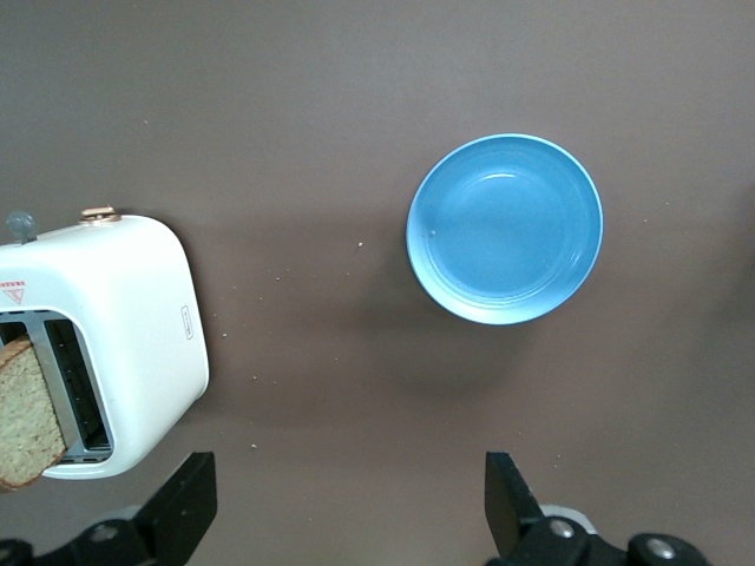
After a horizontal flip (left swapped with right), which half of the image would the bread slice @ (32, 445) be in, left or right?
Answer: Right
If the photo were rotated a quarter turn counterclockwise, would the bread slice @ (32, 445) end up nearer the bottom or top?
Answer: Bottom
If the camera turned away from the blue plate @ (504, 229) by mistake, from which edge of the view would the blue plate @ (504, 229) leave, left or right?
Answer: Right
